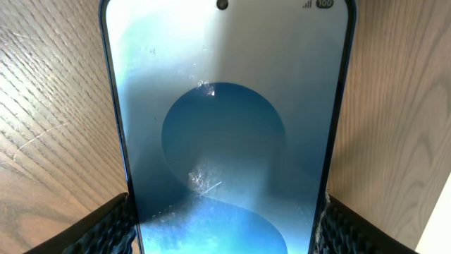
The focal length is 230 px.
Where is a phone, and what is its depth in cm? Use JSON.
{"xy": [227, 67], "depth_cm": 7.1}
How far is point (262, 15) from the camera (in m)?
0.066
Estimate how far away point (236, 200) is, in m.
0.088
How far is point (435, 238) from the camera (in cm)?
60.0
